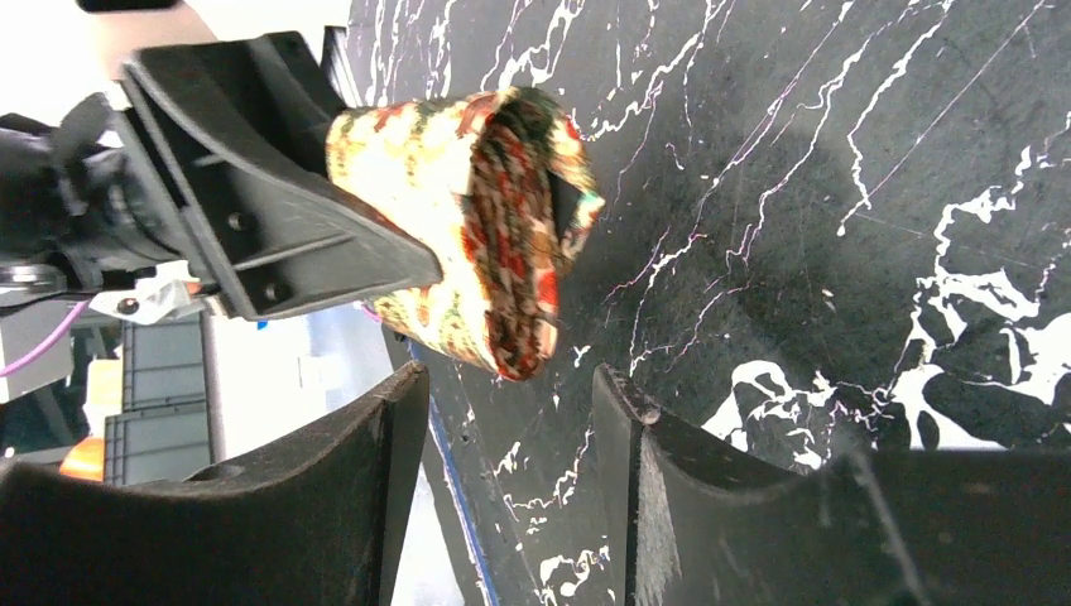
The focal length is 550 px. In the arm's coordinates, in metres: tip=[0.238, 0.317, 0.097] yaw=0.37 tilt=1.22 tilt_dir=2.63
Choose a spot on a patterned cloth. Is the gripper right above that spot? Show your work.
Patterned cloth: pixel (466, 167)
Spot straight below the gripper: (715, 350)
Offset right in the picture ≈ -0.011 m
Offset up in the picture ≈ 0.057 m
Picture right, in the arm's axes = (cos(yaw), sin(yaw)) = (cos(0.37), sin(0.37)) = (0.932, 0.362)
Picture up, in the arm's axes = (-sin(yaw), cos(yaw)) = (-0.362, 0.932)
Move = offset right × picture right + offset up × picture up = -0.011 × (0.932, 0.362) + 0.057 × (-0.362, 0.932) = (-0.031, 0.049) m
New position = tip + move = (0.238, 0.317) + (-0.031, 0.049) = (0.207, 0.366) m
Distance to move = √((-0.031)² + 0.049²) = 0.058 m
Lined up (within 0.02 m)? 0.058 ≥ 0.02, so no
